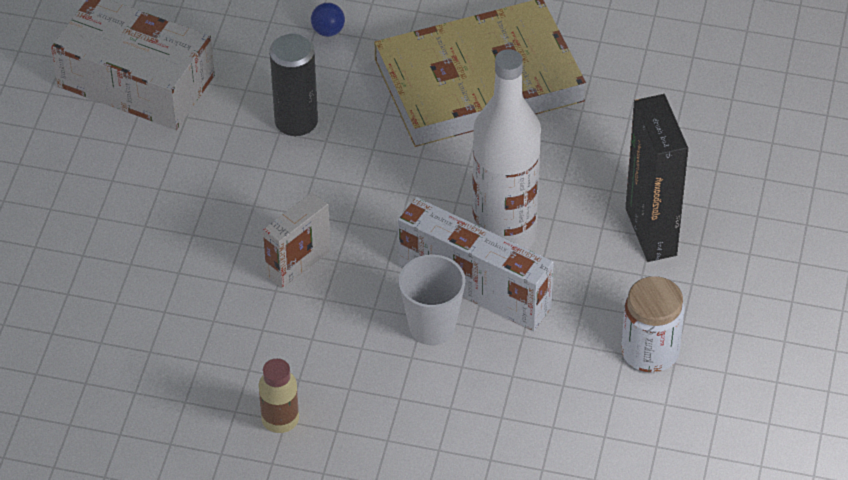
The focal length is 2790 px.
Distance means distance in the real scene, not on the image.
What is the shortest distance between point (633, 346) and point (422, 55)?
50.9cm

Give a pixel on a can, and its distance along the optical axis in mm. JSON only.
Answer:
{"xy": [294, 84], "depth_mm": 3298}

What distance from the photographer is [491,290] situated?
3179 millimetres

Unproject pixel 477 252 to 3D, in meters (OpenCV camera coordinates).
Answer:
(0.060, 0.014, 3.151)

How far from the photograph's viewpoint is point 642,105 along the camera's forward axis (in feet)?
10.32

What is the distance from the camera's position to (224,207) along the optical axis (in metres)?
3.31

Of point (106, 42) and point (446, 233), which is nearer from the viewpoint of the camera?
point (446, 233)

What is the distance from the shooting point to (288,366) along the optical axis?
120.03 inches

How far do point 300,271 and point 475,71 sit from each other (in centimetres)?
35.4

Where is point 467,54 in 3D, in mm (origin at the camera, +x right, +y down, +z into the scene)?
(53, -227, 3413)

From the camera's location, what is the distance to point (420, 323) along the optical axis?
3143mm

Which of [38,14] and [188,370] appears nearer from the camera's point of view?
[188,370]

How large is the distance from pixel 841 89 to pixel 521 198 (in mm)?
487

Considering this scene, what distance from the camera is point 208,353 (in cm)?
317.5

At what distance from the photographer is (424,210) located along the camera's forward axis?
3190 millimetres

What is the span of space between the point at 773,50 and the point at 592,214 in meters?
0.35

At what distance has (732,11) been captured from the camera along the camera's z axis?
3.50 m
